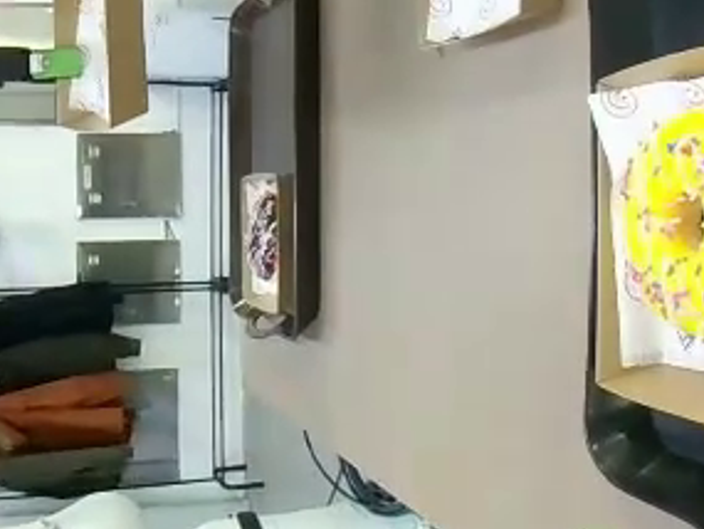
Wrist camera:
**Question:** how far away is point x=80, y=265 from the camera in this shot
Give it in inches. No need to be exact. Write numbers in words.
**Answer:** One hundred sixty-six inches.

**Question:** Camera-to-point x=468, y=522 range (inches)? No need to be exact. Write numbers in words.
**Answer:** Twenty-four inches.

**Question:** Point x=618, y=107 — depth (inches)? No need to be exact. Write numbers in words.
**Answer:** Fifteen inches.

